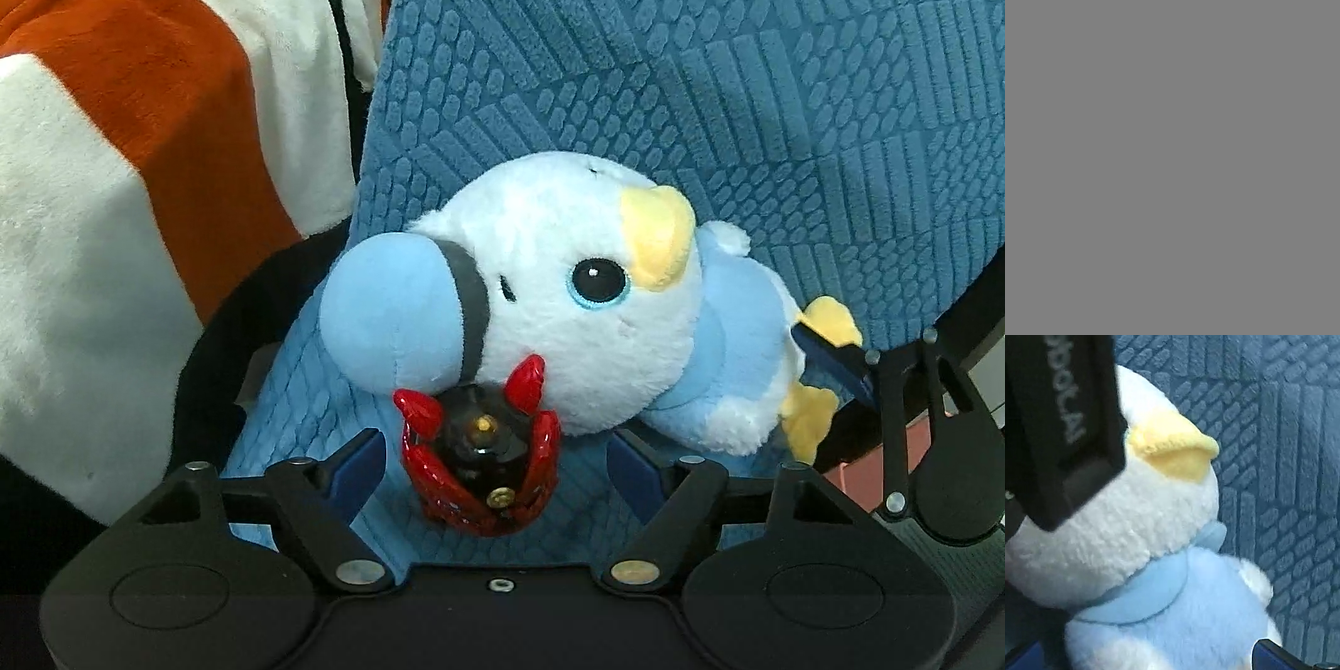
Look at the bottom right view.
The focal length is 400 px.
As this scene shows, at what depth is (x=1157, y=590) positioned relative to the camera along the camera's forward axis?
146 mm

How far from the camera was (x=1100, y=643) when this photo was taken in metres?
0.139

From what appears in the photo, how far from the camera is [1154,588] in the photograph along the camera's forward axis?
0.481ft

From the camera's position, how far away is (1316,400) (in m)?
0.163

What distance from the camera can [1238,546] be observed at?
6.97 inches
